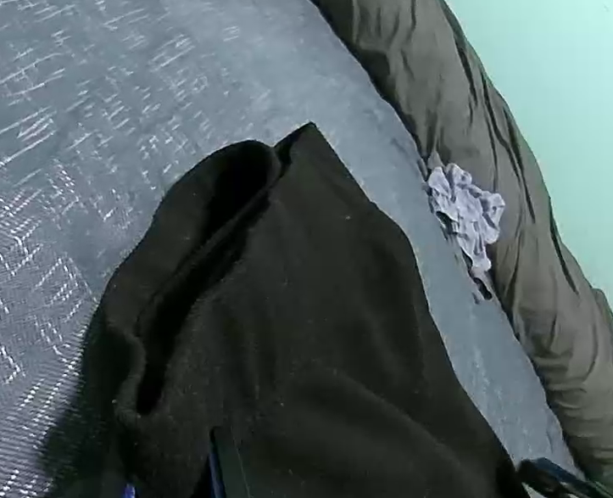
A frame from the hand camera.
How much farther off is point (x=562, y=407) than point (x=103, y=120) (mm)? Answer: 831 mm
How far back from the lens is point (x=182, y=33) (mm)? Answer: 301 mm
I want the one farther from the camera, point (x=280, y=419) or point (x=298, y=120). Answer: point (x=298, y=120)
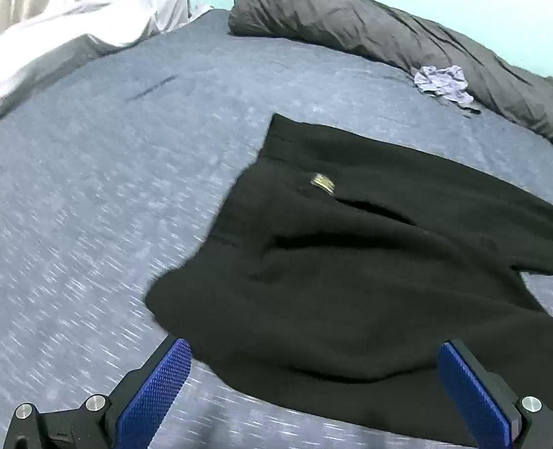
How far back from the lens is point (x=168, y=81) (mm)? Answer: 543 mm
I want the one farther from the camera, point (x=304, y=132) or point (x=79, y=92). Answer: point (x=79, y=92)
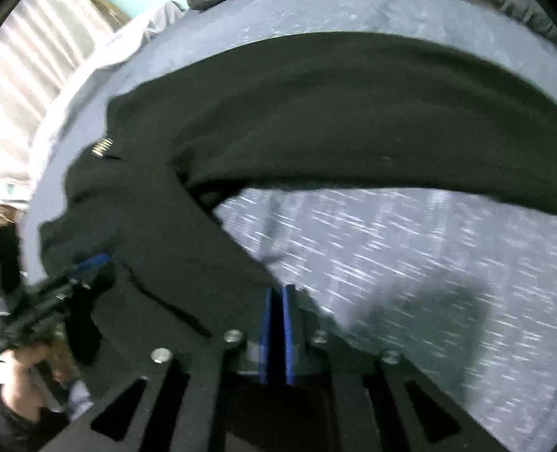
How far back from the lens is point (x=454, y=259) (mm)? Answer: 103 mm
I want the one farther from the camera, point (x=328, y=195) or point (x=413, y=265). Answer: point (x=328, y=195)
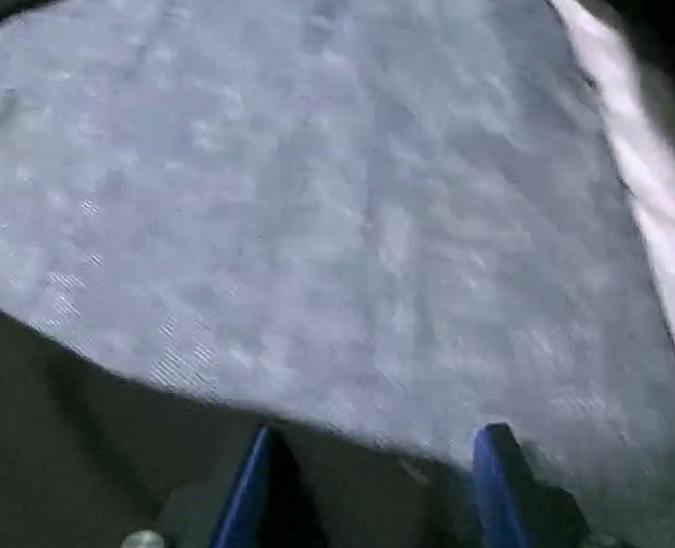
How far back from the lens is point (x=223, y=8) (mm)? Answer: 241 mm
I want the one farther from the camera, point (x=659, y=387) or point (x=21, y=169). Answer: point (x=21, y=169)
